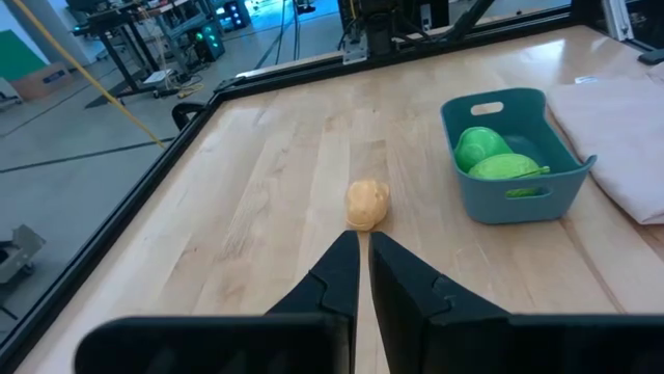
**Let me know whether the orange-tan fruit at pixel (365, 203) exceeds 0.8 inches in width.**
Yep.

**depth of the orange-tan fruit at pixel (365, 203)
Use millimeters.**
316 millimeters.

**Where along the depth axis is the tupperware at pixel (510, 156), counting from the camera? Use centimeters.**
29.7 centimeters.

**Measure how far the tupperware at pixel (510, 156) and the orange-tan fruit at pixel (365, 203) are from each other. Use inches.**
5.3 inches.

